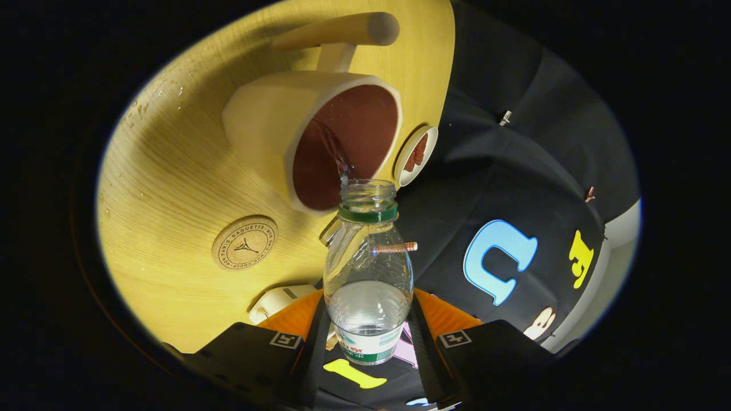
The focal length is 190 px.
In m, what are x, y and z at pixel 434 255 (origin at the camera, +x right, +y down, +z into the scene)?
(0.216, 0.162, 0.585)

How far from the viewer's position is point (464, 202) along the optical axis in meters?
0.632

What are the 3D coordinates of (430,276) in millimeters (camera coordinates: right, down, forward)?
(200, 241, 564)

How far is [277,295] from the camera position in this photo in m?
0.272

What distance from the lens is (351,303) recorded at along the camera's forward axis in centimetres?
9.2

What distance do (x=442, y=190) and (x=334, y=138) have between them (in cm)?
62.3

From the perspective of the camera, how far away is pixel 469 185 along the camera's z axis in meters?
0.651

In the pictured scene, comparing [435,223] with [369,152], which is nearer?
[369,152]

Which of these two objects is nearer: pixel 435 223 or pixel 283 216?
pixel 283 216

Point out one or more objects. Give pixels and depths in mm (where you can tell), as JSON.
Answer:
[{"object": "clear plastic bottle", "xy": [368, 268]}, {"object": "yellow wooden table", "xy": [171, 171]}, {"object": "pale wooden rod", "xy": [342, 29]}, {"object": "round cork coaster", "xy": [245, 242], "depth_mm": 200}, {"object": "small white dish", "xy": [415, 155]}, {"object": "cream cup", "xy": [268, 123], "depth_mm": 56}]

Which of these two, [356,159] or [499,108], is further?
[499,108]

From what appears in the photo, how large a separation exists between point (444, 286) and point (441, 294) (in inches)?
1.30

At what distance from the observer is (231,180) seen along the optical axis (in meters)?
0.144

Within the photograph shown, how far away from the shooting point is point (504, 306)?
482 millimetres

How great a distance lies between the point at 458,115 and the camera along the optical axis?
0.721 m

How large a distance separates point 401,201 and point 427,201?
0.096 m

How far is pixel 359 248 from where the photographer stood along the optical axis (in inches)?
3.64

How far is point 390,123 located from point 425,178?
63.6cm
